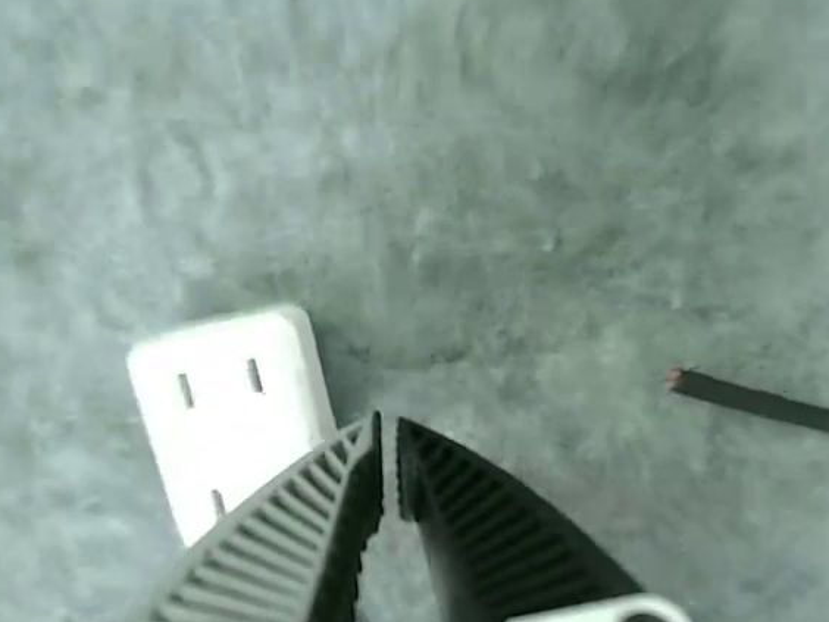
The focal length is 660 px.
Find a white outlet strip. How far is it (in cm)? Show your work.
Location: (230, 391)
Edge pixels: (151, 446), (327, 392)
Span in pixels = sqrt((327 - 151)^2 + (446 - 392)^2) = 184 px
Real span: about 3.6 cm
Depth = focal length * real span / span in pixels = 660 * 3.6 / 184 = 12.9 cm
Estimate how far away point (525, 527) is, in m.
0.10
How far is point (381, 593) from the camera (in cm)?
14.9
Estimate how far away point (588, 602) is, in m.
0.08
